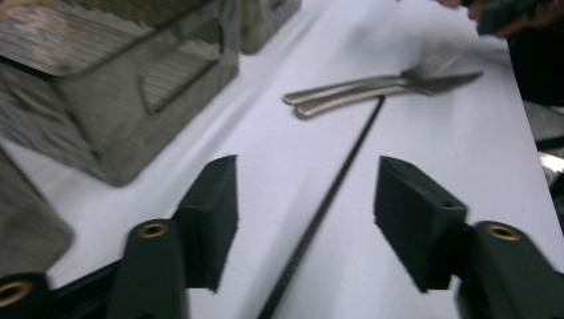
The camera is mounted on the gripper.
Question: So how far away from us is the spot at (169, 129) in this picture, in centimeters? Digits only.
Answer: 19.3

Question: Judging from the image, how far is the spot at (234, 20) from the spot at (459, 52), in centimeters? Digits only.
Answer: 27.5

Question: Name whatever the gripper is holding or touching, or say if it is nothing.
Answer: Nothing; the jaws are open

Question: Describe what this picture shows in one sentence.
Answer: An open black gripper is over a white surface with a thin black stick, a fork and a knife lying on it, beside grey baskets or bins on the left.

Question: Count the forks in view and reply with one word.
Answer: One

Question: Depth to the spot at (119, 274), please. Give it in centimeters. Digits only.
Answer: 5.4

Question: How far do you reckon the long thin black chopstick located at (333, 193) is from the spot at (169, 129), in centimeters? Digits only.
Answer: 11.6

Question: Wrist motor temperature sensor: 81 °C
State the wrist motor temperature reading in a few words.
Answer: 81 °C

